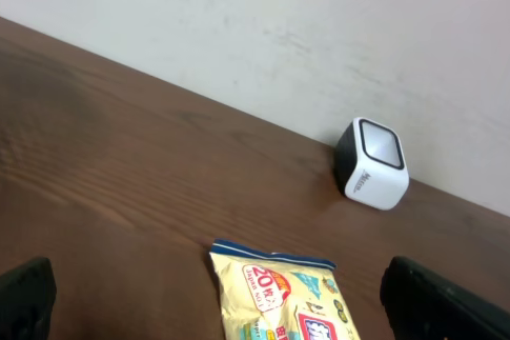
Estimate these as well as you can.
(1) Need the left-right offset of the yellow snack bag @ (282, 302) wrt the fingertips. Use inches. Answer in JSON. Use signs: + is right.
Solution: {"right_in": 2.1}
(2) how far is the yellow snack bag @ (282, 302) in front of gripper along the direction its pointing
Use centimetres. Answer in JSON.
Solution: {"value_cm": 11.3}
